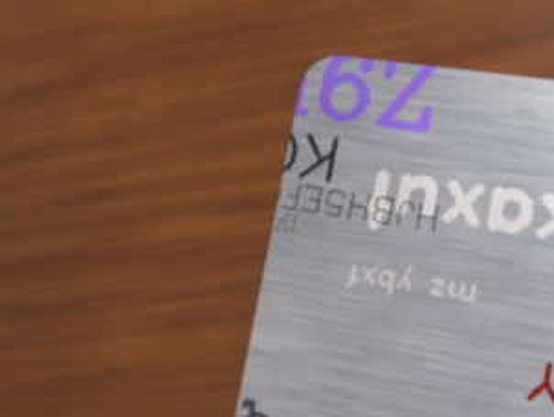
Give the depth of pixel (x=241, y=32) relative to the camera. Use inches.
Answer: about 14.6 in
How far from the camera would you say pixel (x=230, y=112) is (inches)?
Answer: about 14.5 in
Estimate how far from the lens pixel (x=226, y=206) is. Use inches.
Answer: about 14.2 in
